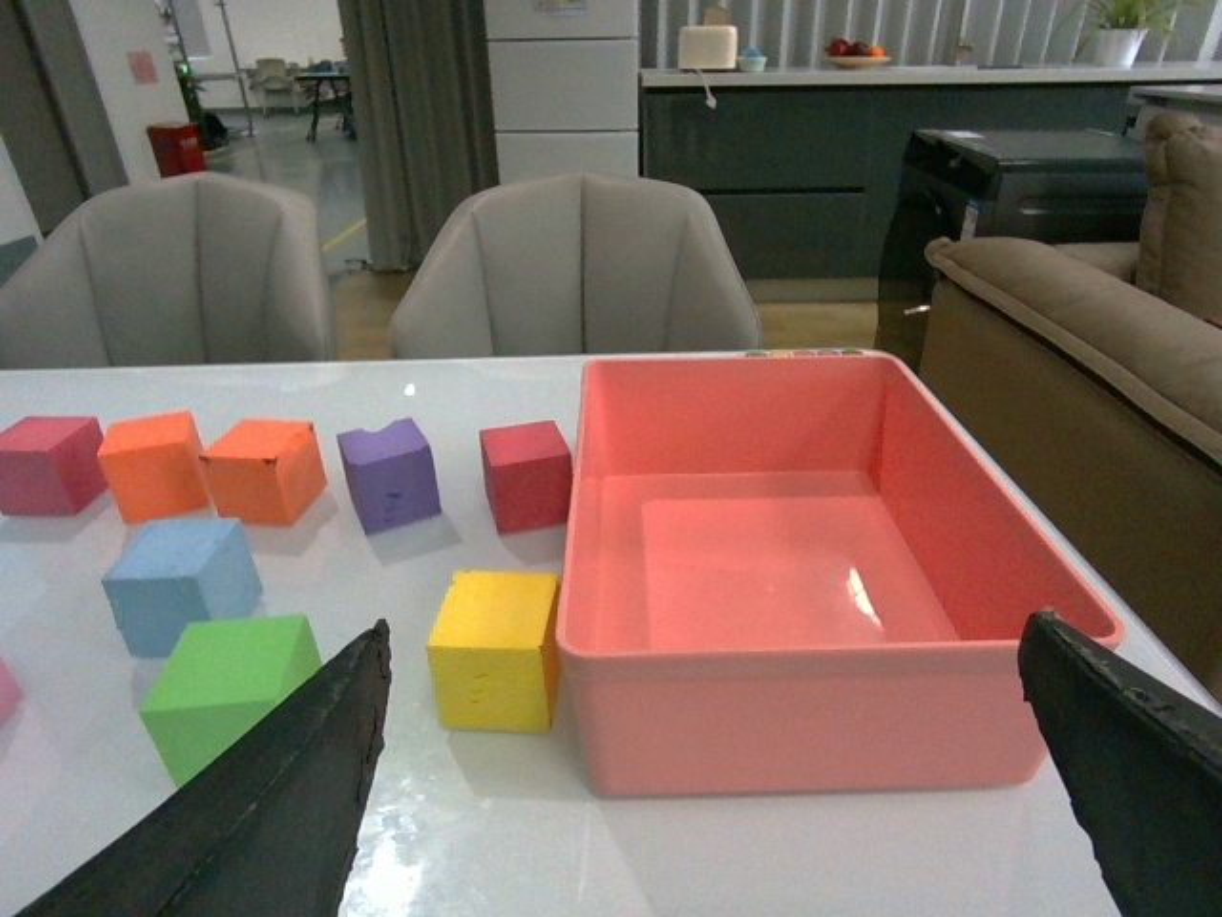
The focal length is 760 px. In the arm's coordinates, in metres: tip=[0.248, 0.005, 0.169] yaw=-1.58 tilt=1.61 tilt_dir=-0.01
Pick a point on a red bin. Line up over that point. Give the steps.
Red bin: pixel (802, 725)
Going straight down, the gripper lands: below the picture
Offset right in the picture ≈ 0.071 m
Offset up in the picture ≈ 0.173 m
Picture right, in the arm's axes = (cos(yaw), sin(yaw)) = (cos(-1.58), sin(-1.58)) = (-0.009, -1.000)
Picture up, in the arm's axes = (-sin(yaw), cos(yaw)) = (1.000, -0.009)
Move = offset right * picture right + offset up * picture up = 0.071 * (-0.009, -1.000) + 0.173 * (1.000, -0.009) = (0.172, -0.073) m
New position = tip + move = (0.248, 0.005) + (0.172, -0.073) = (0.420, -0.068) m
Length of the move = sqrt(0.172^2 + (-0.073)^2) = 0.187 m
Lined up before the move (within 0.02 m)? 0.187 >= 0.02, so no
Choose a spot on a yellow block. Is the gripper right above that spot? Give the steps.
Yellow block: pixel (497, 648)
Going straight down, the gripper lands: below the picture
Offset right in the picture ≈ -0.072 m
Offset up in the picture ≈ 0.216 m
Picture right, in the arm's axes = (cos(yaw), sin(yaw)) = (cos(-1.58), sin(-1.58)) = (-0.009, -1.000)
Picture up, in the arm's axes = (-sin(yaw), cos(yaw)) = (1.000, -0.009)
Move = offset right * picture right + offset up * picture up = -0.072 * (-0.009, -1.000) + 0.216 * (1.000, -0.009) = (0.217, 0.070) m
New position = tip + move = (0.248, 0.005) + (0.217, 0.070) = (0.465, 0.075) m
Length of the move = sqrt(0.217^2 + 0.070^2) = 0.228 m
Lined up (within 0.02 m)? 0.228 >= 0.02, so no
